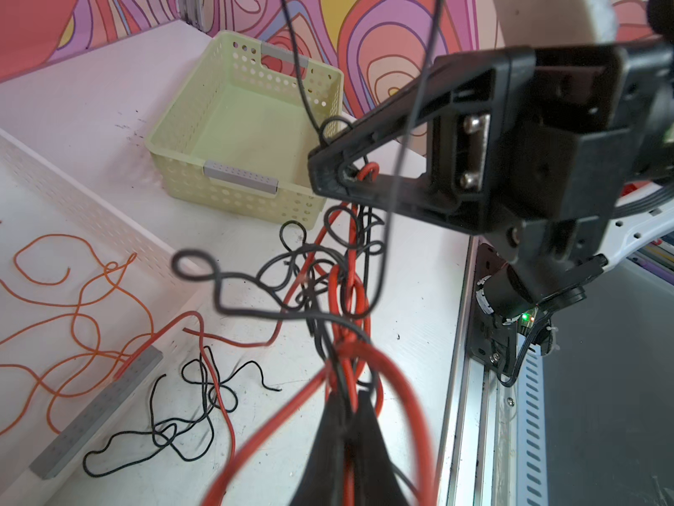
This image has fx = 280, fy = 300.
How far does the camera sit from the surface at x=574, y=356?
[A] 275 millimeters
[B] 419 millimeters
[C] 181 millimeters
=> B
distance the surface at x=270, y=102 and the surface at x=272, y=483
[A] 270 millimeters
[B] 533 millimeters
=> B
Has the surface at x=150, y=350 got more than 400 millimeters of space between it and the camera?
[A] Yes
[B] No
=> B
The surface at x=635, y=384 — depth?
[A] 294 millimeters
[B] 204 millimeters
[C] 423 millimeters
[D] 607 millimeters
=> C
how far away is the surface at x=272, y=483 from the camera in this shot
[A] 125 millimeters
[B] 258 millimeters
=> B
